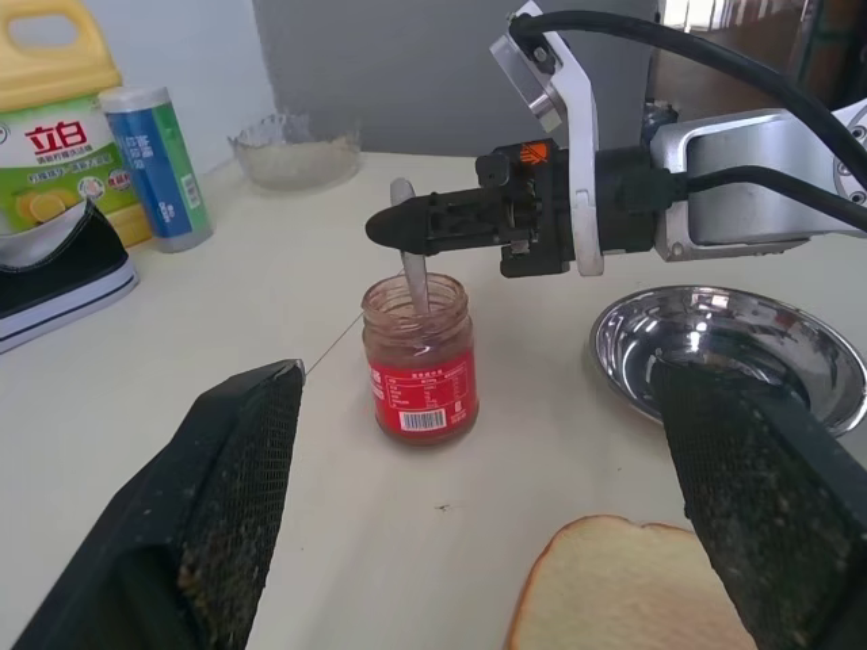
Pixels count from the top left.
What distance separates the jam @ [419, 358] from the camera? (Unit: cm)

The jam @ [419, 358] sits about 24.9 cm away.

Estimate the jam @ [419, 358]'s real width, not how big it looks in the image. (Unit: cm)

That'd be about 5.1 cm.

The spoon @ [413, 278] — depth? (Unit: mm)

I'd estimate 263 mm.

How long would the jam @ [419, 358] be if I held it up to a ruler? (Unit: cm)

7.7 cm, roughly.

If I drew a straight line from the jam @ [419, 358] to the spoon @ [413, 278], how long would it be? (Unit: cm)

They're about 4.1 cm apart.

